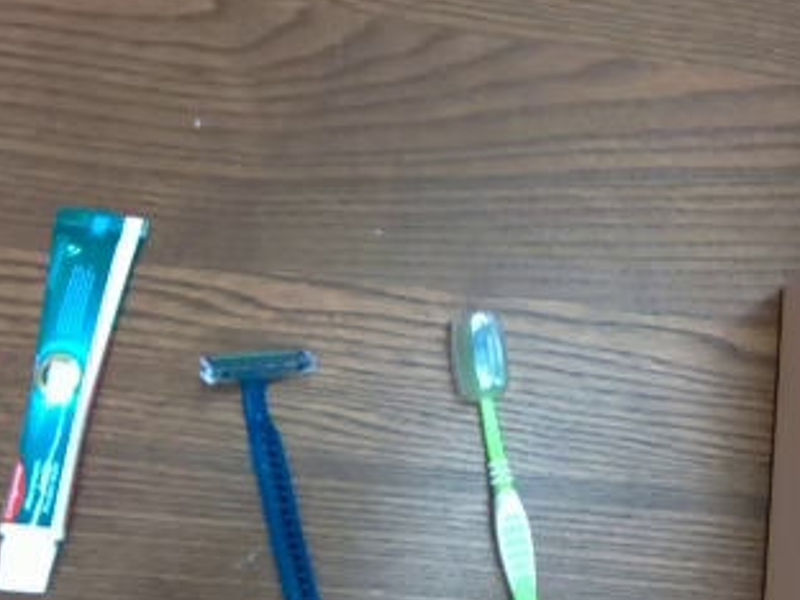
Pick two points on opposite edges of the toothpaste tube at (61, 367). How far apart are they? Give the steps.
Actual size ~ 14.2 cm
Edge pixels: (1, 587), (104, 214)
Apparent size = sqrt((104 - 1)**2 + (587 - 214)**2) = 387 px
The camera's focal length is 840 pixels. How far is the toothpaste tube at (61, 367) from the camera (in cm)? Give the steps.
Depth = focal length * actual size / apparent size = 840 * 14.2 / 387 = 30.8 cm
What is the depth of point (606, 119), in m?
0.366
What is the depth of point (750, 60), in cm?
38.2
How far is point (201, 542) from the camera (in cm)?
31.2
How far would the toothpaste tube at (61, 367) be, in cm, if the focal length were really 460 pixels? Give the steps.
Depth = focal length * actual size / apparent size = 460 * 14.2 / 387 = 16.9 cm
